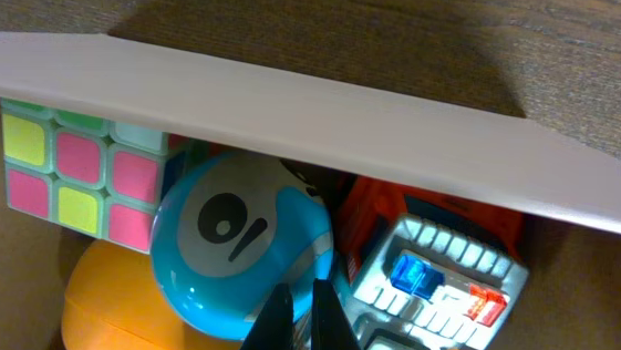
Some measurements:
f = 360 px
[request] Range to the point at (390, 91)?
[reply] 14.9cm
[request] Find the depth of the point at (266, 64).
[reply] 15.2cm
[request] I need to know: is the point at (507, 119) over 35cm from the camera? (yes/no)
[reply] no
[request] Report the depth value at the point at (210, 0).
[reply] 14.5cm
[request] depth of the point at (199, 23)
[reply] 14.9cm
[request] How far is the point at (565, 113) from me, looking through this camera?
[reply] 14.5cm
